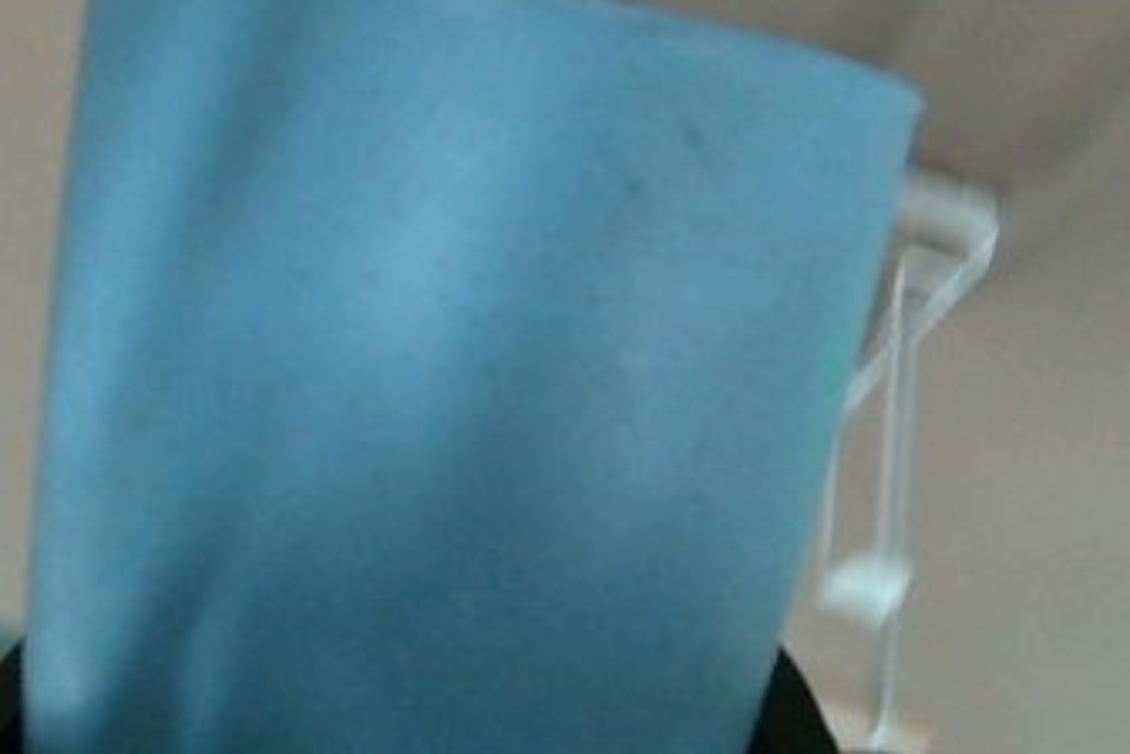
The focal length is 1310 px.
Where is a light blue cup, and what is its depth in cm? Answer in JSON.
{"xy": [462, 281], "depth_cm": 8.3}
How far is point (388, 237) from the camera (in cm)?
8.3
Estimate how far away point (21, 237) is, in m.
0.63
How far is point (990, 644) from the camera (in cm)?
68.5
